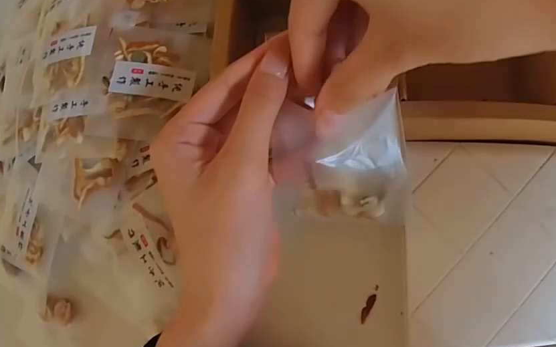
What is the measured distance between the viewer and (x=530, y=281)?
193 mm

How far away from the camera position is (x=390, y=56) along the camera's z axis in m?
0.129

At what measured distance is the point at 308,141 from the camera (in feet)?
0.628

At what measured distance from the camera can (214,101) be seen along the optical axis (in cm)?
17.8

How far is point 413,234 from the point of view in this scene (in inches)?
8.27

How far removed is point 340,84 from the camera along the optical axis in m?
0.153

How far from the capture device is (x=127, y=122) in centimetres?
23.0

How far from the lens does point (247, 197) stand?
6.41 inches

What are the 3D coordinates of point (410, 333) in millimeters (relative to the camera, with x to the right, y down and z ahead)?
(70, 86, 201)

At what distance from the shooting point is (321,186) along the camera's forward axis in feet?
0.650
